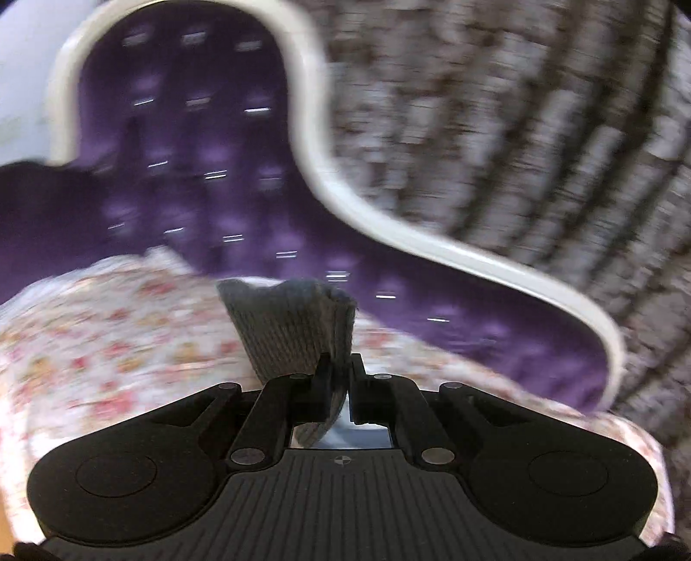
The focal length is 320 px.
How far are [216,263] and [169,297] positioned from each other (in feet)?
0.403

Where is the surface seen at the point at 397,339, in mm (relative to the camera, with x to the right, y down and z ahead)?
(94, 87, 527)

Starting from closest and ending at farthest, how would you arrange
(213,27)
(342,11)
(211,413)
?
(211,413) < (213,27) < (342,11)

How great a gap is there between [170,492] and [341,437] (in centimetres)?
31.6

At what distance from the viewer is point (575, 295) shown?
0.477m

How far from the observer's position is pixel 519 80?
34.8 cm

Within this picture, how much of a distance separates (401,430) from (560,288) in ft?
1.833

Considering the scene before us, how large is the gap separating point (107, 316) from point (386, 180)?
48.8 cm

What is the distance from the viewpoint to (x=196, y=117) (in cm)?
41.9

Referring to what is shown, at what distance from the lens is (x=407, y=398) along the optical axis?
0.086 meters

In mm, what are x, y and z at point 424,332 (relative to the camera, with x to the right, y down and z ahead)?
(142, 77, 533)

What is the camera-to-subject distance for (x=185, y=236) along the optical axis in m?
0.510

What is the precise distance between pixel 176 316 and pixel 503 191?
1.727 ft

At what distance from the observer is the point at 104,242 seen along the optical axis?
43.5 centimetres

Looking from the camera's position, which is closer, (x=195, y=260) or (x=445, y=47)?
(x=445, y=47)

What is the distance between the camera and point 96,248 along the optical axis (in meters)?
0.420

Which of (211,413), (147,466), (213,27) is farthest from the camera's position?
(213,27)

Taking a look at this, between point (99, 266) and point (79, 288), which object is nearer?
point (79, 288)

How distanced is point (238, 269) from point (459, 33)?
0.552 meters

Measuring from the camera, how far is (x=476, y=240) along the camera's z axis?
0.512 meters

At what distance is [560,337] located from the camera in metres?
0.482

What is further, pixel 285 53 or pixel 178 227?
pixel 178 227

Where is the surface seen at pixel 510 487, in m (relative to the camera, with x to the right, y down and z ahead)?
(0.032, 0.038, 0.046)
